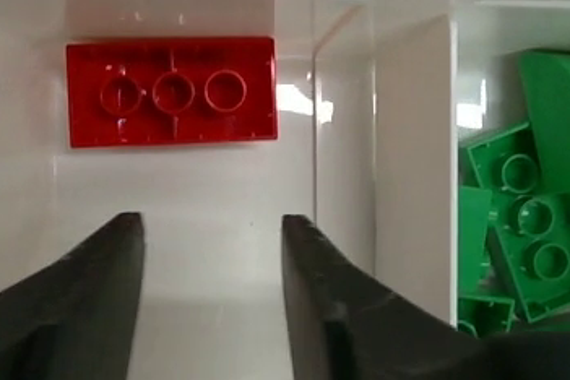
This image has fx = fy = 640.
To move the red block at pixel (x=142, y=91) toward the middle of the image, do I slide it left or right? Answer: right
Is the red block at pixel (x=142, y=91) closest to the left or right edge of the photo? Answer: left
